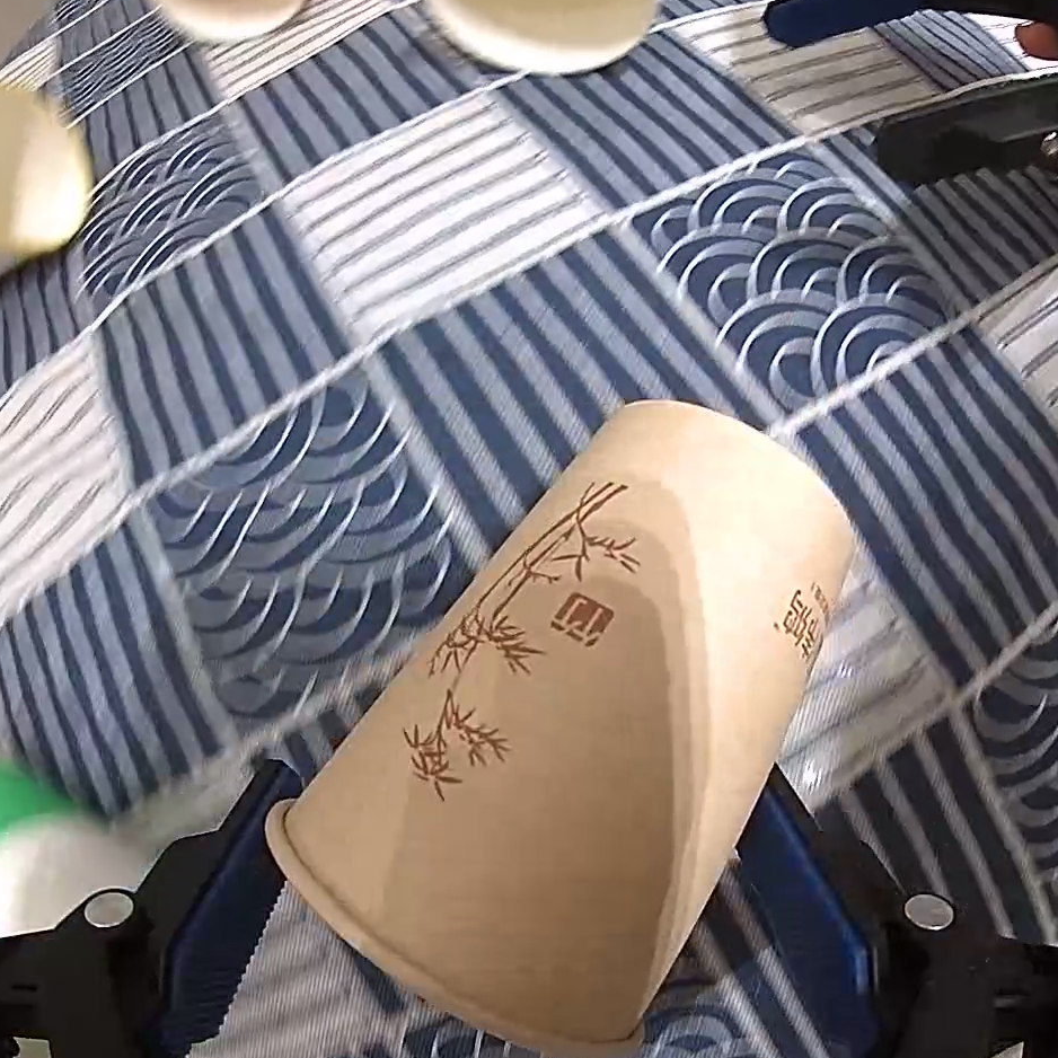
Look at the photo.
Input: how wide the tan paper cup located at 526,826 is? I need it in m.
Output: 0.052 meters.
